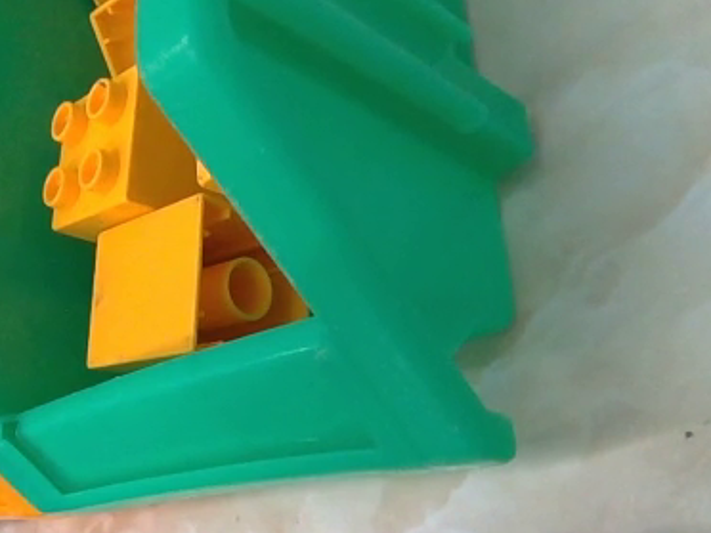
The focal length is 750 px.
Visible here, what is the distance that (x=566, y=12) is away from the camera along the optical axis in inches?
5.55

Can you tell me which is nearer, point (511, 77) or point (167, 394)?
point (167, 394)

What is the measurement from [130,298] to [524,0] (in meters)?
0.10

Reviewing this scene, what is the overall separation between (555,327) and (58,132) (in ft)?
0.39

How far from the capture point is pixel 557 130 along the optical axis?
13.7 centimetres

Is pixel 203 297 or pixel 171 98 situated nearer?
pixel 171 98

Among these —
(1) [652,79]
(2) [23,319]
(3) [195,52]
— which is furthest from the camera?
(2) [23,319]

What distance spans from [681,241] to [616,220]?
11 millimetres

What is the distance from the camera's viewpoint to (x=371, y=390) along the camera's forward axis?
9.8cm

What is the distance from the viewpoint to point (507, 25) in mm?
149

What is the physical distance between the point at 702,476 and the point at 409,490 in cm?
5.2

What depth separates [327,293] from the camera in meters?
0.09

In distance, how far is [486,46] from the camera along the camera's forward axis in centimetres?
15.1

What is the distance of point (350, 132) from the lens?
0.313ft

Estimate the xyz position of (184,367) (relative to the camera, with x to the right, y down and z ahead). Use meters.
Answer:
(-0.028, 0.017, 0.121)

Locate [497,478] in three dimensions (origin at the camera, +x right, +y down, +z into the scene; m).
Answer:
(0.024, 0.036, 0.130)

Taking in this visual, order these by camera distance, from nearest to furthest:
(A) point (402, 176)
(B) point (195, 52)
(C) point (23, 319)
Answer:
1. (B) point (195, 52)
2. (A) point (402, 176)
3. (C) point (23, 319)

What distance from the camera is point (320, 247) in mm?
85

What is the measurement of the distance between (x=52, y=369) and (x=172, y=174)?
54 millimetres

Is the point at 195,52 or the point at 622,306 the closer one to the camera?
the point at 195,52

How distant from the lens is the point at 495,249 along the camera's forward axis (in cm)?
13.1

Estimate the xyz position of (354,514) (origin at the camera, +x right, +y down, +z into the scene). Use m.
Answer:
(0.000, 0.050, 0.149)

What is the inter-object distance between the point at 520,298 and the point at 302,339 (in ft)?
0.16
